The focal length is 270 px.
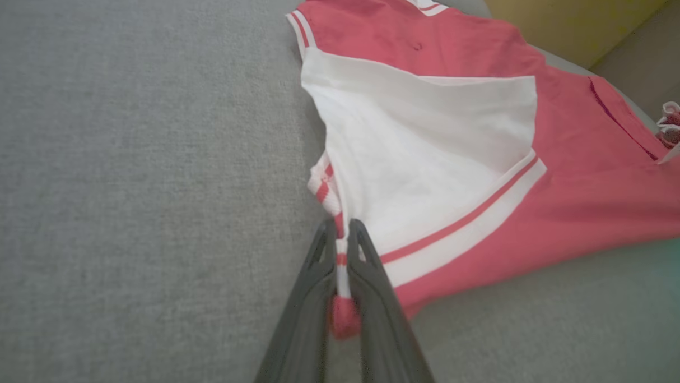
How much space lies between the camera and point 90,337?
7.8 centimetres

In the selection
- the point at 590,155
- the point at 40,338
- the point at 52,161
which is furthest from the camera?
the point at 590,155

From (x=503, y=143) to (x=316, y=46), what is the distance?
0.130 m

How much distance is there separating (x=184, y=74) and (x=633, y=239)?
304mm

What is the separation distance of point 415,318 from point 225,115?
0.129 meters

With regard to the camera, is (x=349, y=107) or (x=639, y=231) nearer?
(x=349, y=107)

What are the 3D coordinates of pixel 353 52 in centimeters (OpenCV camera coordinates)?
(0.9, -9.4, 18.8)

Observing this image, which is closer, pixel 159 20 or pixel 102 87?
pixel 102 87

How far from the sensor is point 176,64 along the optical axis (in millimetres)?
141

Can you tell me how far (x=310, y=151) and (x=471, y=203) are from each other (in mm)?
88

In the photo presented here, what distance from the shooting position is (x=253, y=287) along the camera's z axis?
10.0 cm

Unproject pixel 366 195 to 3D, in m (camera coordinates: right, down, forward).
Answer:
(0.012, 0.002, 0.125)

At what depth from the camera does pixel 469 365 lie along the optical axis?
0.117 meters

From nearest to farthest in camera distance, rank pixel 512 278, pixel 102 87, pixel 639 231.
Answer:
pixel 102 87
pixel 512 278
pixel 639 231

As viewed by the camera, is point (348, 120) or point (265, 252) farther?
point (348, 120)

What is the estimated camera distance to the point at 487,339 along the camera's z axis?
0.125 metres

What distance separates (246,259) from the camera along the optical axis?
10.4 cm

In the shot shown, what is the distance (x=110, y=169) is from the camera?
0.104m

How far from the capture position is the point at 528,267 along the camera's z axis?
5.67 inches

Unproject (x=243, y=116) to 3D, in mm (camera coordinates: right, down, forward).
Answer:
(-48, -37, 136)

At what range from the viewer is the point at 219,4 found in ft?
0.601

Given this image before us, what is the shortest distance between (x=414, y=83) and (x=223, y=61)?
0.108m

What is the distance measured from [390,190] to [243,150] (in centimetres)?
7.1
